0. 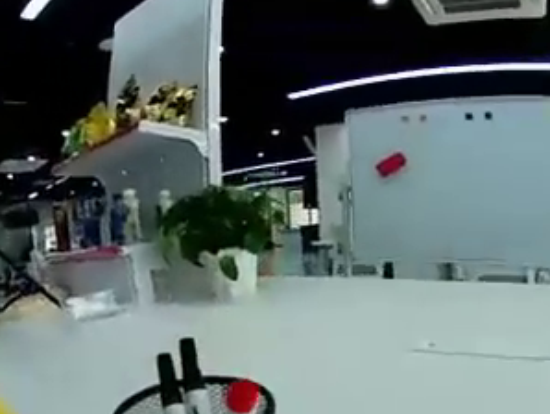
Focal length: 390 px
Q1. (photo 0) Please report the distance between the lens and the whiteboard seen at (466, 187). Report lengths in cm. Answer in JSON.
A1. {"value_cm": 122.9}

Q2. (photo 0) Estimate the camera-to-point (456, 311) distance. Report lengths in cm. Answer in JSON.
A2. {"value_cm": 66.8}

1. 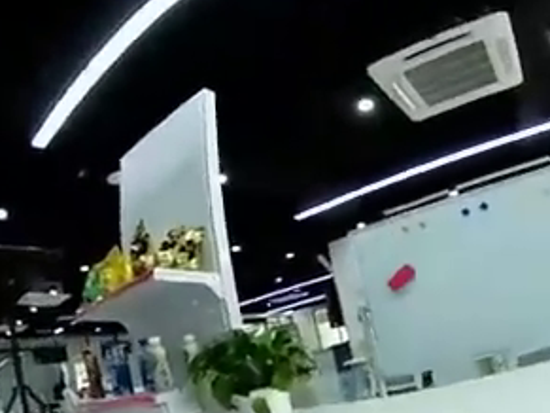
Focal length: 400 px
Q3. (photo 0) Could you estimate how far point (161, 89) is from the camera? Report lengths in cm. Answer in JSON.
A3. {"value_cm": 123.1}

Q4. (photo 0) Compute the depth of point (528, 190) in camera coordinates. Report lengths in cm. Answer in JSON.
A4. {"value_cm": 110.0}

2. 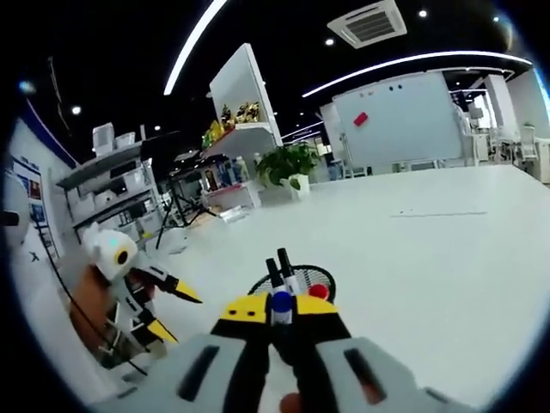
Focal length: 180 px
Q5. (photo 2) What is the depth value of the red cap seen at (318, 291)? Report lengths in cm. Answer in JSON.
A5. {"value_cm": 12.1}

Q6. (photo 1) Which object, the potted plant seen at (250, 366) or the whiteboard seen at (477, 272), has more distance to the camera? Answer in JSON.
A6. {"value": "whiteboard"}

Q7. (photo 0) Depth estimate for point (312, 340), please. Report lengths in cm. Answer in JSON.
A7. {"value_cm": 58.2}

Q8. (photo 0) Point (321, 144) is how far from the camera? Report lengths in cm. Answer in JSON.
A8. {"value_cm": 555.4}

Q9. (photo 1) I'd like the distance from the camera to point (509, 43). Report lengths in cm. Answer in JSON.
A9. {"value_cm": 205.8}

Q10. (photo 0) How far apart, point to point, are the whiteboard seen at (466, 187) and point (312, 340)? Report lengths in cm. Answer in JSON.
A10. {"value_cm": 92.5}

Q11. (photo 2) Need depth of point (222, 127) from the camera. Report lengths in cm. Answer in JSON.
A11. {"value_cm": 111.3}

